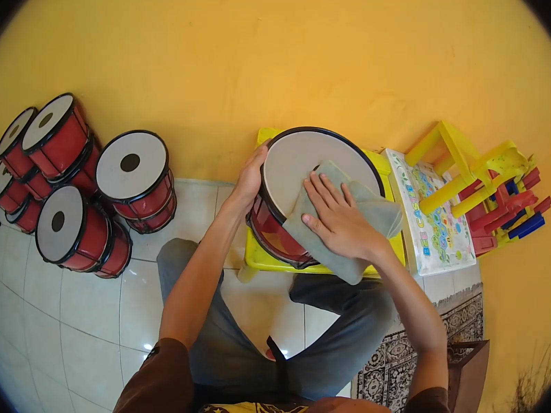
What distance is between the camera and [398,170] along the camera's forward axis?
27.46 inches

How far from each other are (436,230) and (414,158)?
1.019ft

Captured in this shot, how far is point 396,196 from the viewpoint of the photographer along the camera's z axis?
0.669m

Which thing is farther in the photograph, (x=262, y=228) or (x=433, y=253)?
(x=433, y=253)

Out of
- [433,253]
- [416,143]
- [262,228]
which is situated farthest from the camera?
[416,143]

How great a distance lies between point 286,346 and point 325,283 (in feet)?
1.257

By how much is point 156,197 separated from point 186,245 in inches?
16.54

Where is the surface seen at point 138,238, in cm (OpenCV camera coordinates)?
(-59.3, 13.4, 77.5)

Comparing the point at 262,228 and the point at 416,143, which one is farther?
the point at 416,143

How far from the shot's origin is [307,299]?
2.287 feet

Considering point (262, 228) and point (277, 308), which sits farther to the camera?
point (277, 308)

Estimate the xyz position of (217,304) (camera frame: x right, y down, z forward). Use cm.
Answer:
(-11.2, 19.0, 36.9)

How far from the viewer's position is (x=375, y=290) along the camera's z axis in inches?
17.27

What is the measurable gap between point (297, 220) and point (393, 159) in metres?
0.617

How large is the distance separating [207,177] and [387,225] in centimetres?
80.0

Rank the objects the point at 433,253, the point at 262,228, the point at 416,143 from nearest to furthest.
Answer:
the point at 262,228 < the point at 433,253 < the point at 416,143

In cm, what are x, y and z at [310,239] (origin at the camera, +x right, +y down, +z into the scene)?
(5.5, 5.0, 32.3)

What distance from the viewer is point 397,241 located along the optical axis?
600 mm

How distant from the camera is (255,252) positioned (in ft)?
1.585

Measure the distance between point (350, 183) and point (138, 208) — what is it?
2.243 feet

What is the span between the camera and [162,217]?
0.794 meters

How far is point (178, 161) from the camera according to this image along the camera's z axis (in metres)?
0.841

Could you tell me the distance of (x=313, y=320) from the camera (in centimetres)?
79.5
